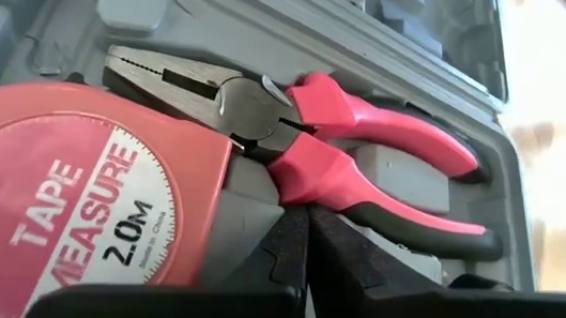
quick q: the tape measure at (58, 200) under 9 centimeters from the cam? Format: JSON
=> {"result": true}
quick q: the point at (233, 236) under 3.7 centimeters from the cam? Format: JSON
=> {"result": false}
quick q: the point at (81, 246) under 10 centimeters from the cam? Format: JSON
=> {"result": true}
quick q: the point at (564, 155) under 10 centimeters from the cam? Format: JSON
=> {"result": false}
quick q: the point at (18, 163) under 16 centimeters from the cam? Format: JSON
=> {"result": true}
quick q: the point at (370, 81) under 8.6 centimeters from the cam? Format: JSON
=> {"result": false}
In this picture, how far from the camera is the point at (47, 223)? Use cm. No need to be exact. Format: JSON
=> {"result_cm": 7}
